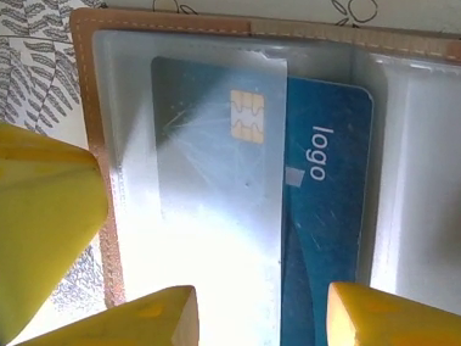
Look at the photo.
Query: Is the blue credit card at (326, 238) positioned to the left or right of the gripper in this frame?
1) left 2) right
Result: 2)
